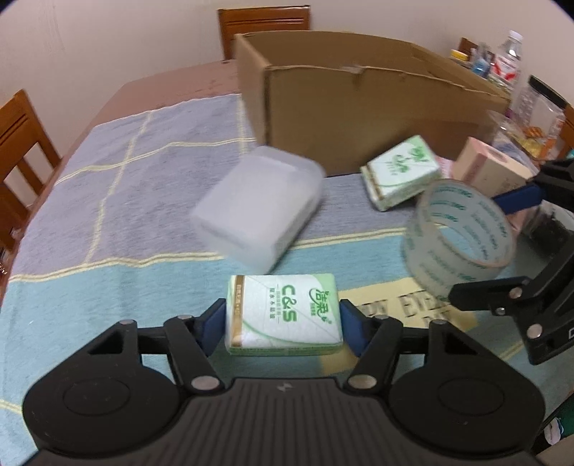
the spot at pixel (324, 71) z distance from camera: 155mm
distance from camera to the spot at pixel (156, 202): 219mm
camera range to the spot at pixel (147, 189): 230mm
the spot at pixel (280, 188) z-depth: 170mm
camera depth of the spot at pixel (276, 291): 142mm
